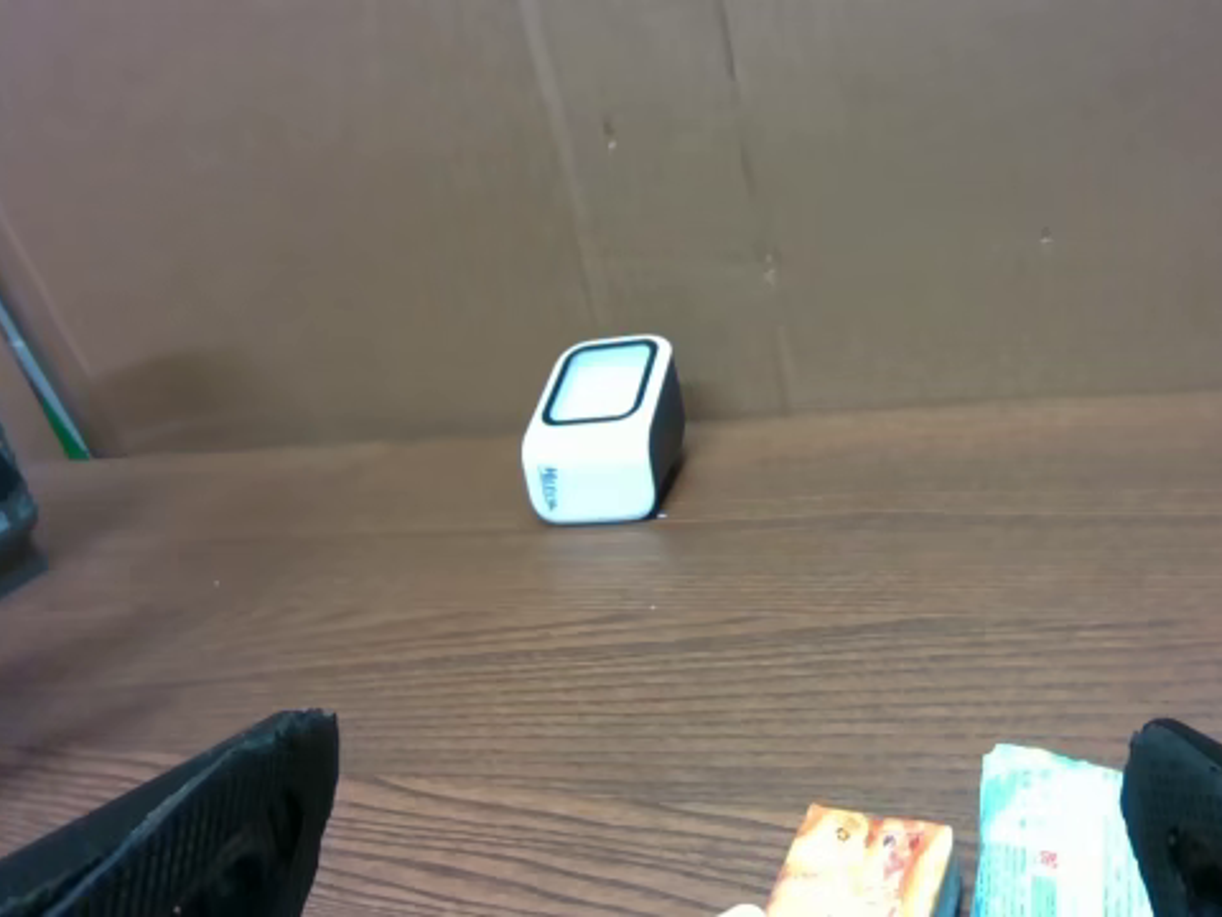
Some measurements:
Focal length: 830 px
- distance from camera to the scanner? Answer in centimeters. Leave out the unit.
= 53.4
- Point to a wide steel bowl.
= Not in view
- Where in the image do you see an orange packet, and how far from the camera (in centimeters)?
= (x=869, y=859), 26.0 cm
